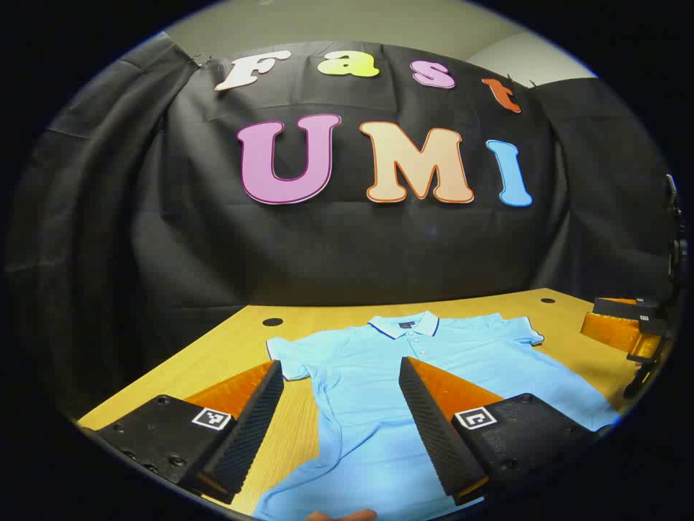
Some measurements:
depth at the light blue polo shirt near 379,391 ... 25.8 cm.
depth at pixel 289,122 ... 57.6 cm.
depth at pixel 251,299 ... 62.4 cm.
depth at pixel 380,420 ... 19.7 cm.
depth at pixel 485,315 ... 46.5 cm.
depth at pixel 206,122 ... 55.7 cm.
